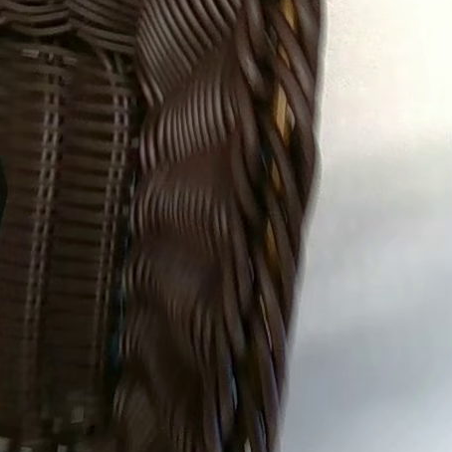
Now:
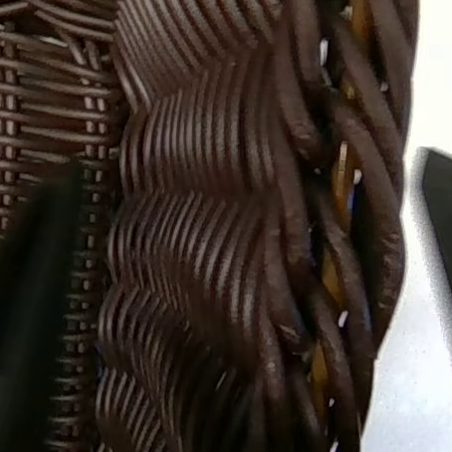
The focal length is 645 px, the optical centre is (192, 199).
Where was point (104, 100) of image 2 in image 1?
[127, 97]
